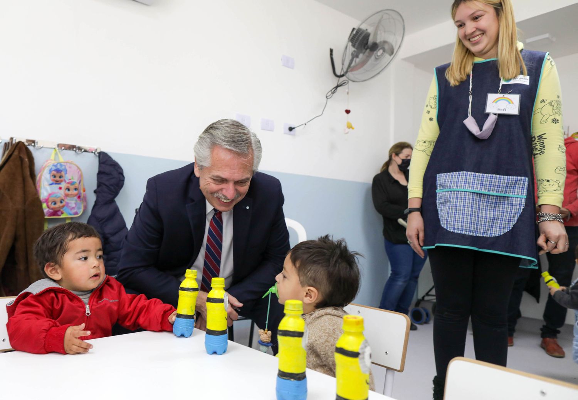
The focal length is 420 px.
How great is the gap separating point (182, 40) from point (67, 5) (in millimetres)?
680

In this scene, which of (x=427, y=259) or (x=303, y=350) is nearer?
(x=303, y=350)

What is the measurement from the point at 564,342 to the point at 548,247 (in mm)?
2427

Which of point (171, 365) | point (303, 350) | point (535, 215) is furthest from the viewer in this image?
point (535, 215)

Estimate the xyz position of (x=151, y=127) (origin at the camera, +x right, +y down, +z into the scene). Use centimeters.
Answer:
(-85, -45, 261)

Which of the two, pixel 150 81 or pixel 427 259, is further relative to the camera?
pixel 427 259

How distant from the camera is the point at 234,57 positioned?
3016 millimetres

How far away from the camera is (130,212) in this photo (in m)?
2.55

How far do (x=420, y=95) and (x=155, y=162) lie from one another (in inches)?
120

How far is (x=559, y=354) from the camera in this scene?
9.09 ft

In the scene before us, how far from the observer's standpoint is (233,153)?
1.27 meters

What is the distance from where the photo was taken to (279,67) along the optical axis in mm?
3293

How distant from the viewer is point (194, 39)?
2811 millimetres

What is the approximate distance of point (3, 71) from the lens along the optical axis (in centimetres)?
211

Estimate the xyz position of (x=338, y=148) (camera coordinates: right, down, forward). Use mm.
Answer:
(433, -453, 3734)

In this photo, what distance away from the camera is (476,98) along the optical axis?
134 centimetres

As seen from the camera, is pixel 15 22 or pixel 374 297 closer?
pixel 15 22

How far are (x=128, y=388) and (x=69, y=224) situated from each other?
79 cm

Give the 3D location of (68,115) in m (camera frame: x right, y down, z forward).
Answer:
(-1.20, -0.46, 2.31)

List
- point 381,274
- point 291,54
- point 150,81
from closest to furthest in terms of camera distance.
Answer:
1. point 150,81
2. point 291,54
3. point 381,274

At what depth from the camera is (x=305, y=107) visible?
3473mm

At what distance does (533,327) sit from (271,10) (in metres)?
3.42

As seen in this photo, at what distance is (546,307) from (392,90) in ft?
7.66
